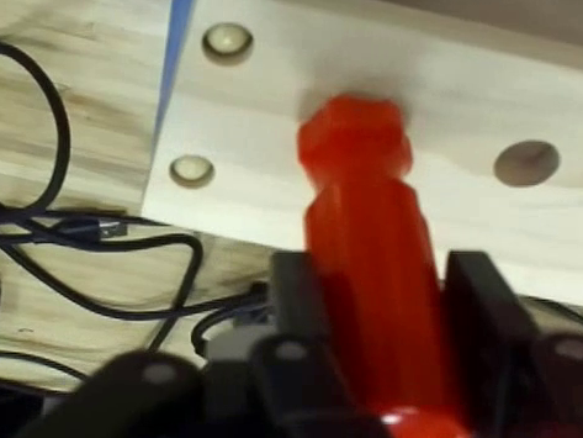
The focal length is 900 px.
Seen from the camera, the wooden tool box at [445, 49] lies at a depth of 19.5 cm.
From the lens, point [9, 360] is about 46.2 cm away.
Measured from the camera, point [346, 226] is 17.2 cm away.
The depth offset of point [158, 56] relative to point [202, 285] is -9.7 cm.
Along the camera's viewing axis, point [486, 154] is 21.5 cm out.
